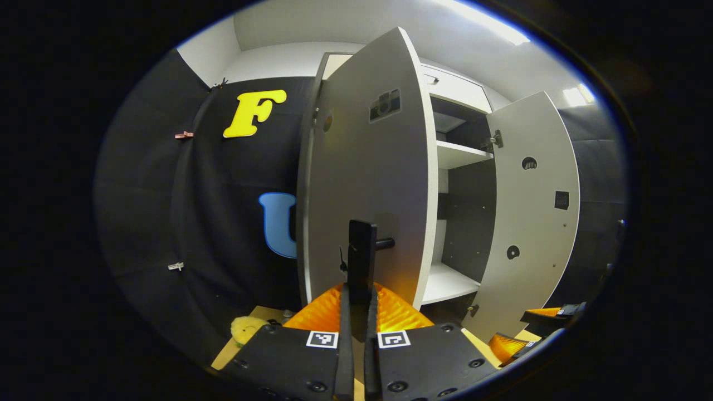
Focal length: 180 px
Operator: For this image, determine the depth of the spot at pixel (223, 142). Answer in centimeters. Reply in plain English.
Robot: The spot at pixel (223, 142) appears at a camera distance of 51.8 cm.
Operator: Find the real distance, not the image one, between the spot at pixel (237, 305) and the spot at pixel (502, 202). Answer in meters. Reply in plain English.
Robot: The Euclidean distance from the spot at pixel (237, 305) to the spot at pixel (502, 202) measures 1.011 m.
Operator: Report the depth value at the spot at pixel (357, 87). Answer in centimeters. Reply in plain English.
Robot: In camera coordinates, the spot at pixel (357, 87) has a depth of 19.7 cm.
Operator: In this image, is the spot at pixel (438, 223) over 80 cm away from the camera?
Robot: no
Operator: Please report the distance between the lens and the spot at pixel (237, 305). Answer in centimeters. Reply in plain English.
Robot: The spot at pixel (237, 305) has a depth from the camera of 53.2 cm.
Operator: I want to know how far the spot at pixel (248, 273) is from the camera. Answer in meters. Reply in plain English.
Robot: The distance between the lens and the spot at pixel (248, 273) is 0.538 m.
